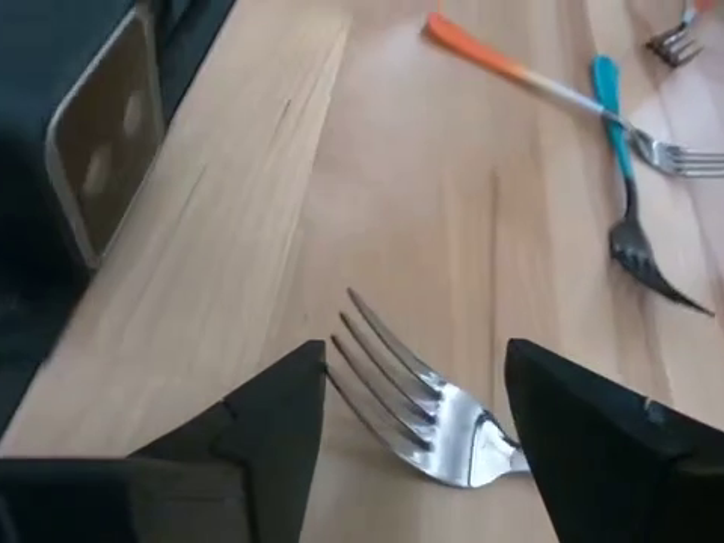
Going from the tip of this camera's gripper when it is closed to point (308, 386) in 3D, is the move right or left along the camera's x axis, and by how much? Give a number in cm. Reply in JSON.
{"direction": "left", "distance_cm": 2.1}

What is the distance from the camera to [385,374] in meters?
0.132

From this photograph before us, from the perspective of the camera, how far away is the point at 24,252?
0.101 m

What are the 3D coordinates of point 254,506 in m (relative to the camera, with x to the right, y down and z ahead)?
(-0.013, 0.029, 0.061)

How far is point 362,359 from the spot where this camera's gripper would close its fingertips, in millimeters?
26

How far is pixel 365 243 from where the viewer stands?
0.496 feet

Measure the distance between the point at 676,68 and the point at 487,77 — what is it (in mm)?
176

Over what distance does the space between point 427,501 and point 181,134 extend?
123mm

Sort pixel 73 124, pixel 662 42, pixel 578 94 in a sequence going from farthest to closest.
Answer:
pixel 662 42 > pixel 578 94 > pixel 73 124

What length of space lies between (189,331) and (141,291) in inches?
0.60

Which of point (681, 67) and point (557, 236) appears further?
point (681, 67)

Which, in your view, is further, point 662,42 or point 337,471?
point 662,42

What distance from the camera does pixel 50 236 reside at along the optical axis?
9.5 centimetres

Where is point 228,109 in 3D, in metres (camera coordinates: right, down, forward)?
(-0.043, -0.052, 0.158)

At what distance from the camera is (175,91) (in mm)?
154

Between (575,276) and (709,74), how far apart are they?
0.256 m

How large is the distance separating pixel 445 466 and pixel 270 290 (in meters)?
0.064

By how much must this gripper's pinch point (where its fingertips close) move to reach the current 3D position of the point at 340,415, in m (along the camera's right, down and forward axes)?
(-0.017, 0.017, 0.013)

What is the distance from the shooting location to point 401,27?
0.713 ft

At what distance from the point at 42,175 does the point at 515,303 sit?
0.439 ft

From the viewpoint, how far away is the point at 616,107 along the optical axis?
9.88 inches

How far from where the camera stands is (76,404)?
103mm

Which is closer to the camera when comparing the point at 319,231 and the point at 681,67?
the point at 319,231

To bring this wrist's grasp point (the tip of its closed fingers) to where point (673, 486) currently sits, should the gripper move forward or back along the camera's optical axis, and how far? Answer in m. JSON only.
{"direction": "back", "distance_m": 0.053}

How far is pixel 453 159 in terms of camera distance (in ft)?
0.611

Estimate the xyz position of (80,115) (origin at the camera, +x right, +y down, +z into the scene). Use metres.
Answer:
(-0.049, -0.027, 0.085)

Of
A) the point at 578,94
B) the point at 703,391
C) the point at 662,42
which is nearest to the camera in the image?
the point at 703,391
